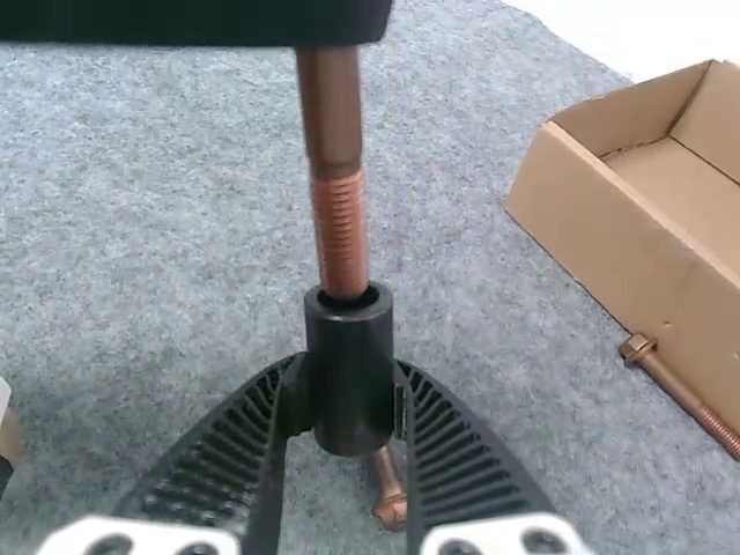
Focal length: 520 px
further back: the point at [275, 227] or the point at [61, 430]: The point at [275, 227]
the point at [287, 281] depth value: 28 cm
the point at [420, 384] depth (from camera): 11 cm
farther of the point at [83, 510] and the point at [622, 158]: The point at [622, 158]
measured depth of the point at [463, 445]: 9 cm
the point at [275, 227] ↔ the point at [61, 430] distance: 14 cm
